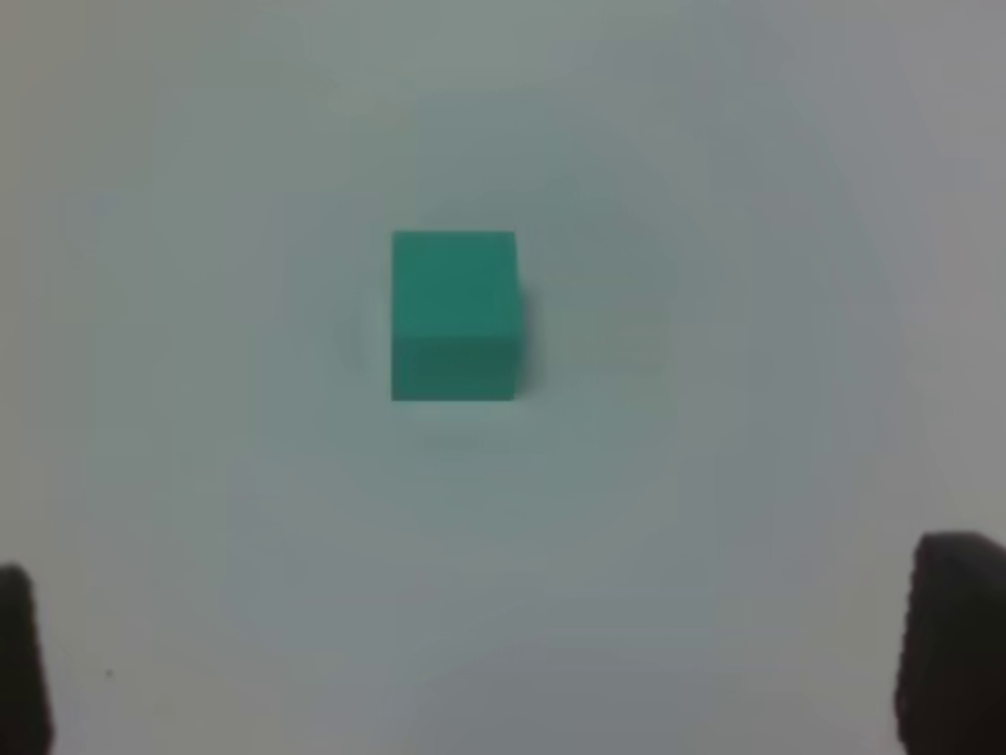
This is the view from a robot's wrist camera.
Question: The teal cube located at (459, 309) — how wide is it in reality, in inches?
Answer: roughly 1.6 in

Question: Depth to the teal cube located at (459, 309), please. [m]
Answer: Estimated at 0.387 m.

